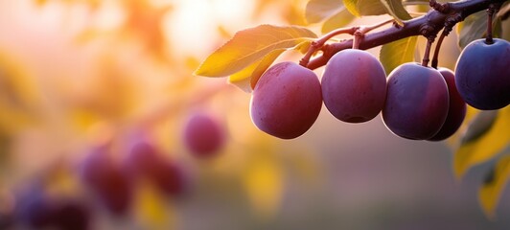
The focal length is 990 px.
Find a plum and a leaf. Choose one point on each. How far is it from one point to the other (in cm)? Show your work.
Plum: pixel (286, 101), depth ≈ 58.8 cm
Leaf: pixel (251, 48), depth ≈ 62.0 cm
Gap across the image ≈ 3.9 cm
Depth gap = 62.0 − 58.8 = 3.2 cm
Distance = √(gap across the image² + depth gap²) = √(3.9² + 3.2²) = 5.0 cm
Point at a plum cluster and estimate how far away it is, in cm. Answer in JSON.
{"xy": [379, 93], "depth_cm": 58.5}
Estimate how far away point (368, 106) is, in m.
0.58
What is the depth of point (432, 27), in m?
0.60
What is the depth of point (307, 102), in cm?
58.6
